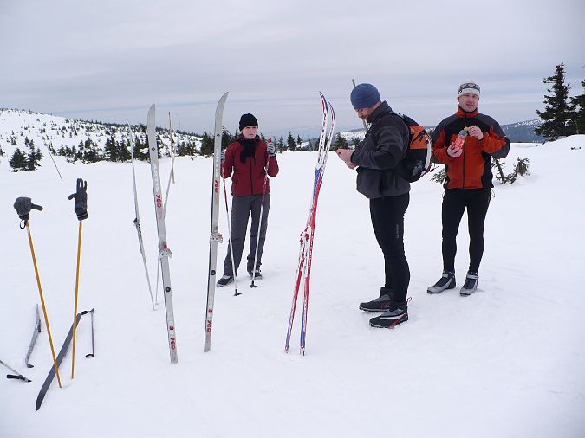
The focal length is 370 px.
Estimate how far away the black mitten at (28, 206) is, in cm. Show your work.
Edge pixels: (20, 219), (40, 205)
Physical size ≈ 17.7 cm
Size in pixels = √((40 − 20)² + (219 − 205)²) = 24 px
Depth = focal length × physical size ÷ size in pixels = 370 × 17.7 ÷ 24 = 272.9 cm
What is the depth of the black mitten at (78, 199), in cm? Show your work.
Edge pixels: (78, 178), (80, 221)
Physical size ≈ 32.4 cm
Size in pixels = √((80 − 78)² + (221 − 178)²) = 43 px
Depth = focal length × physical size ÷ size in pixels = 370 × 32.4 ÷ 43 = 278.8 cm
